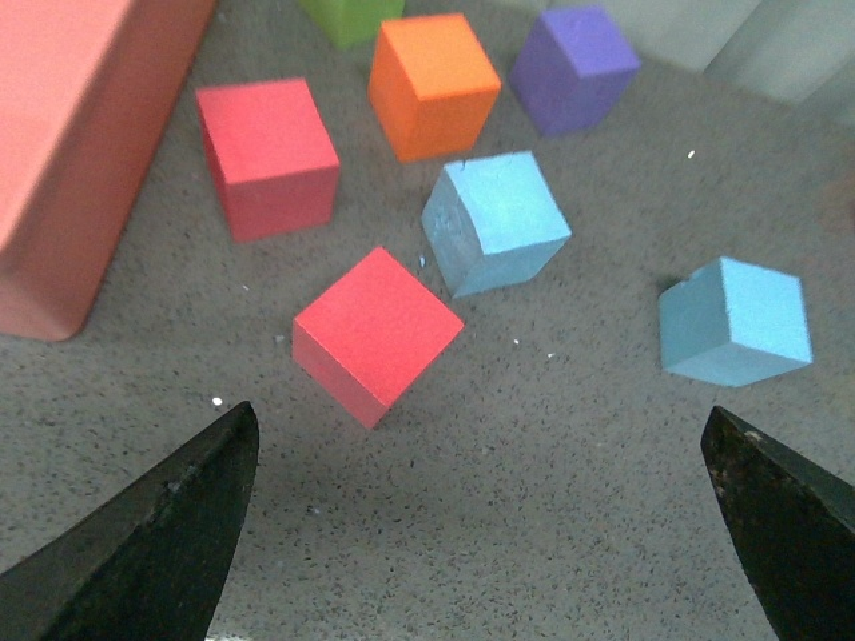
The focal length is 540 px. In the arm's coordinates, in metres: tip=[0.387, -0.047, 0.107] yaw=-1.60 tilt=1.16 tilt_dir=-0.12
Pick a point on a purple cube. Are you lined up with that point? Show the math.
Purple cube: pixel (575, 67)
Where the gripper would land if lowered straight down: (349, 596)
Gap right in the picture ≈ 0.107 m
Gap up in the picture ≈ 0.312 m
Picture right, in the arm's axes = (cos(yaw), sin(yaw)) = (cos(-1.60), sin(-1.60)) = (-0.029, -1.000)
Picture up, in the arm's axes = (-sin(yaw), cos(yaw)) = (1.000, -0.029)
Move = gap right · picture right + gap up · picture up = 0.107 · (-0.029, -1.000) + 0.312 · (1.000, -0.029) = (0.309, -0.116) m
New position = tip + move = (0.387, -0.047) + (0.309, -0.116) = (0.696, -0.163) m
Length of the move = √(0.309² + (-0.116)²) = 0.330 m
Lined up (within 0.02 m)? 0.330 ≥ 0.02, so no
